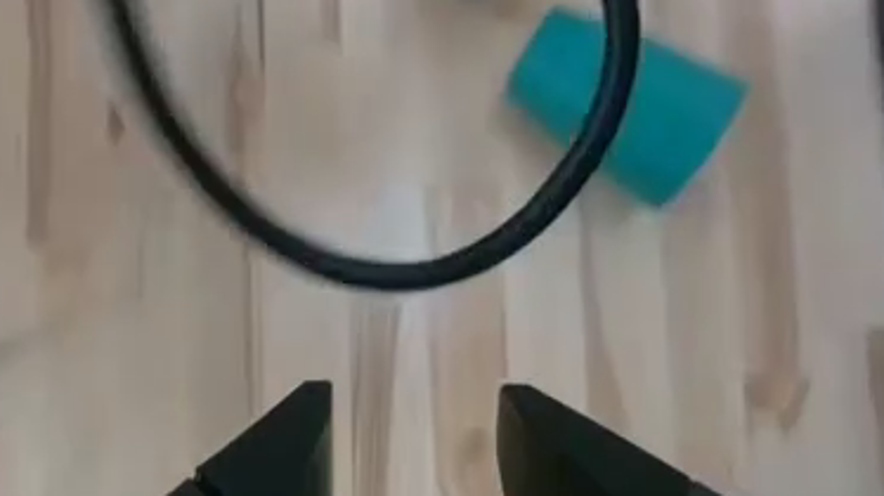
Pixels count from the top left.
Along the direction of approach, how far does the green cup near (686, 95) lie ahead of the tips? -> ~0.277m
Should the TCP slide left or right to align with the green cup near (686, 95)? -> Right
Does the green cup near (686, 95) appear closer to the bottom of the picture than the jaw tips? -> No
